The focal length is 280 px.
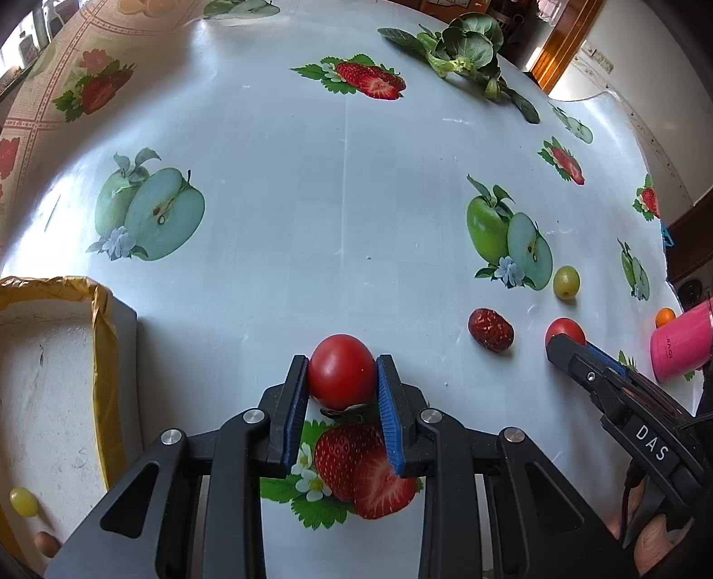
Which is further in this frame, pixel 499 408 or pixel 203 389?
pixel 499 408

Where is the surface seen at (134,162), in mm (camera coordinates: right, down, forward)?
(-148, -87, 129)

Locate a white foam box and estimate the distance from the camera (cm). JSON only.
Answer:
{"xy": [104, 338], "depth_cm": 7.7}

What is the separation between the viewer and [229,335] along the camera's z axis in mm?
123

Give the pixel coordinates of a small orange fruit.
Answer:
(664,317)

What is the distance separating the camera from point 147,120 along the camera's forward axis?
134mm

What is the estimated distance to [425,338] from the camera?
14.3 centimetres

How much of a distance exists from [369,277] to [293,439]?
0.092 metres

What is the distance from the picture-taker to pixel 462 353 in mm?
145

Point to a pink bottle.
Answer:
[684, 340]

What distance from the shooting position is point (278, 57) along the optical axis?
163 millimetres

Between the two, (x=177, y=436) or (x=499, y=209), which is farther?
(x=499, y=209)

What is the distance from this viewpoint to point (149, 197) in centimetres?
13.0

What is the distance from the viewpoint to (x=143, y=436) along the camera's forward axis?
9.3cm

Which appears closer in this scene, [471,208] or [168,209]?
[168,209]

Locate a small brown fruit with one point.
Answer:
[47, 542]

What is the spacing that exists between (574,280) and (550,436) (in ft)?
0.369

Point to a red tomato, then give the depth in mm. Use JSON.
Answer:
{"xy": [341, 371], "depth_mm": 104}

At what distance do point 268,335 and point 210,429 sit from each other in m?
0.055

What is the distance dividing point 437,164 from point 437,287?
0.289ft

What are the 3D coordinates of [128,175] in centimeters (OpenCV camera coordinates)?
(-15.0, -7.7, 12.8)

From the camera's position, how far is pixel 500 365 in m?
0.147

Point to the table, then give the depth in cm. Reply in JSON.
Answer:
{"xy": [309, 198], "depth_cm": 14.9}
